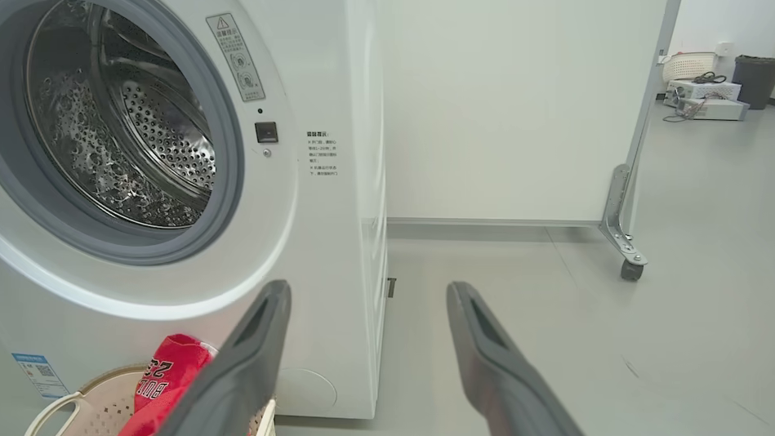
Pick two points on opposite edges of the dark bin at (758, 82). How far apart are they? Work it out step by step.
True size ~ 23.9 cm
Edge pixels: (732, 79), (774, 85)
Size in pixels = sqrt((774 - 732)**2 + (85 - 79)**2) = 42 px
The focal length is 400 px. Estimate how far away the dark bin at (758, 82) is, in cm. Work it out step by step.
Depth = focal length * true size / size in pixels = 400 * 23.9 / 42 = 227.6 cm
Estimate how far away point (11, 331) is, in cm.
55.2
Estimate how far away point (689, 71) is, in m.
2.409
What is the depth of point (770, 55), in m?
2.309
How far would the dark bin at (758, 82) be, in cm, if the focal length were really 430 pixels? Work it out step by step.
Depth = focal length * true size / size in pixels = 430 * 23.9 / 42 = 244.7 cm
